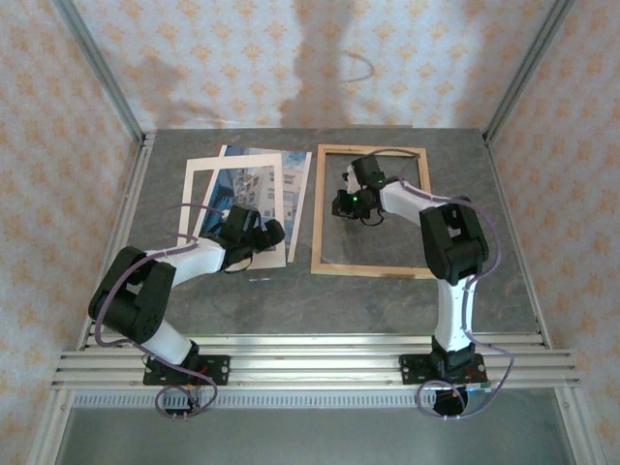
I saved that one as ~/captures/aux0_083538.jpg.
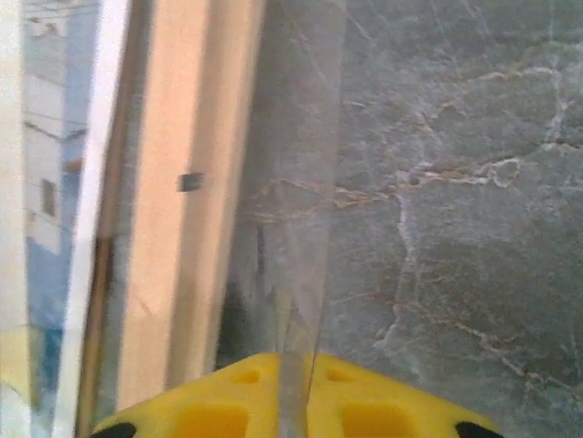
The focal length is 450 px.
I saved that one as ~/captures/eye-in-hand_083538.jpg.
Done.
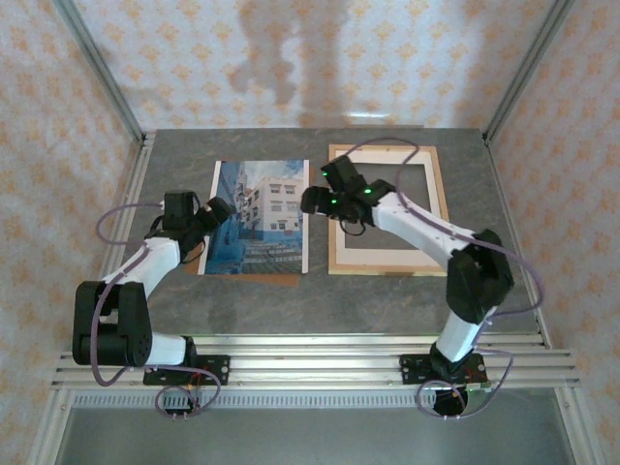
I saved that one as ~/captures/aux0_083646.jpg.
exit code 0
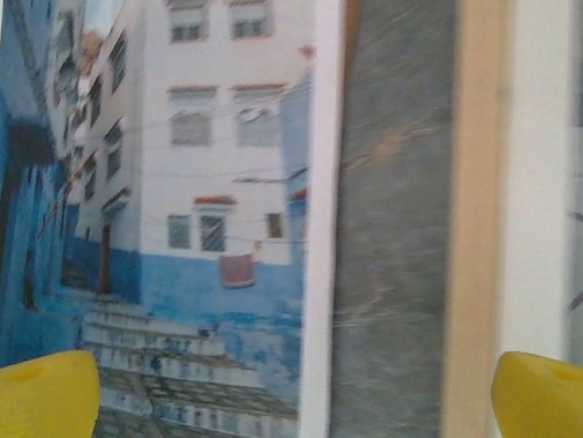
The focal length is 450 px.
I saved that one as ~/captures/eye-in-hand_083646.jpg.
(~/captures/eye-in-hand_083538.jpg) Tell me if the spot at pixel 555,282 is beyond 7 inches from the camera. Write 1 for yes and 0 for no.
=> 0
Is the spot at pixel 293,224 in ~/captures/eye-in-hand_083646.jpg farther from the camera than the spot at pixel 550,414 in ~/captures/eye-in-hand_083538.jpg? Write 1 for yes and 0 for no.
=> 1
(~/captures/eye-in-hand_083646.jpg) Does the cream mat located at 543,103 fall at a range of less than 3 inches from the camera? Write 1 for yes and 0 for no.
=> 0
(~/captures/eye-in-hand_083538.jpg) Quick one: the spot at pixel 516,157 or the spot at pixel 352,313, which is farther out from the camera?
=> the spot at pixel 352,313
